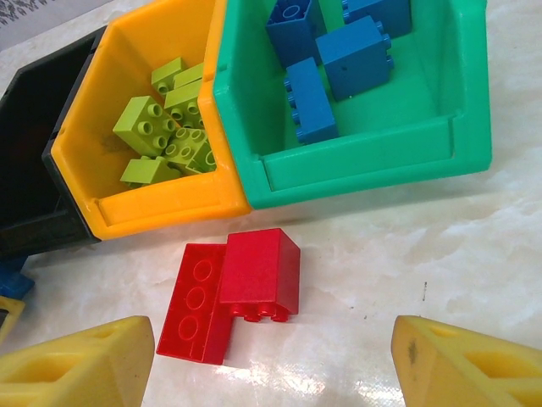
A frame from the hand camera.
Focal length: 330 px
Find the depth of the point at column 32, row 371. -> 6.8 centimetres, roughly.
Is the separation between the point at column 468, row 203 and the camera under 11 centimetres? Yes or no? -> No
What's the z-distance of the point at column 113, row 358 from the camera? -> Its depth is about 7.2 centimetres.
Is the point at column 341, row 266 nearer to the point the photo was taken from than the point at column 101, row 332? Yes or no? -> No
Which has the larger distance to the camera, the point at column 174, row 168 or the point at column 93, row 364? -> The point at column 174, row 168 is the more distant one.
